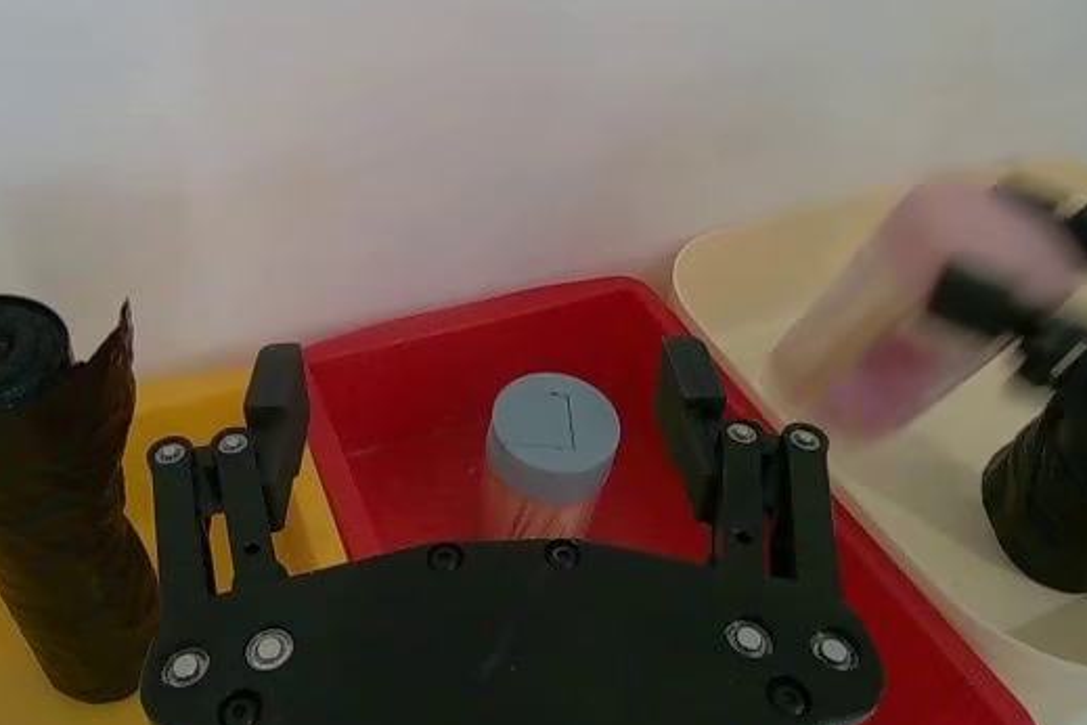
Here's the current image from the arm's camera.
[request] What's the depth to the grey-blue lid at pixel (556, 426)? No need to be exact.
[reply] approximately 0.32 meters
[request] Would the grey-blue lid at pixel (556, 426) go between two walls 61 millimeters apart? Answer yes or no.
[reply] yes
